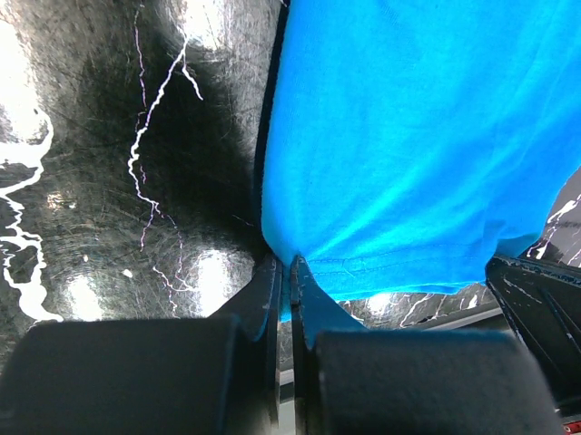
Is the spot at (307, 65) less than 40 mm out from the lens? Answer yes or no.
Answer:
No
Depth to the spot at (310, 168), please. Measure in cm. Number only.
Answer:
12.4
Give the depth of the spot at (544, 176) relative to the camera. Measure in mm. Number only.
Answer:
180
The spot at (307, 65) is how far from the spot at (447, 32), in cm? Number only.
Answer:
5.0
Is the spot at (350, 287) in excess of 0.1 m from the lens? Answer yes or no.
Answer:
Yes
